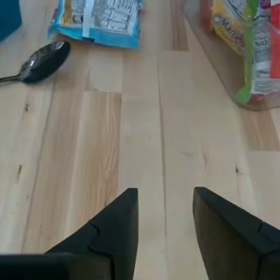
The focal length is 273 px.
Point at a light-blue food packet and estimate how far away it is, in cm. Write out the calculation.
Pixel: (97, 21)
Opposite edges: (54, 16), (139, 24)
Size in the image = sqrt((139 - 54)^2 + (24 - 16)^2) = 85 px
True size ≈ 10.8 cm
Depth = focal length * true size / size in the image = 273 * 10.8 / 85 = 34.7 cm
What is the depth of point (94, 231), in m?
0.07
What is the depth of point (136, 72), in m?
0.34
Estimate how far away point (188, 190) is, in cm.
26.4
